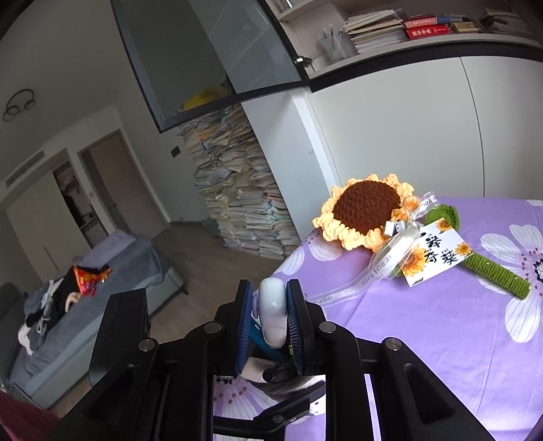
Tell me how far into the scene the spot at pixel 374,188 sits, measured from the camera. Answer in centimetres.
36.2 centimetres
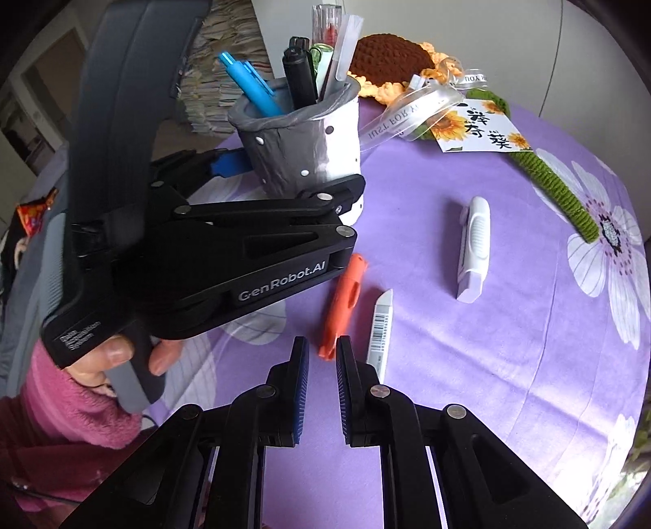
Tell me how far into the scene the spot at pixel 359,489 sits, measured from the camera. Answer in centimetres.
10.7 centimetres
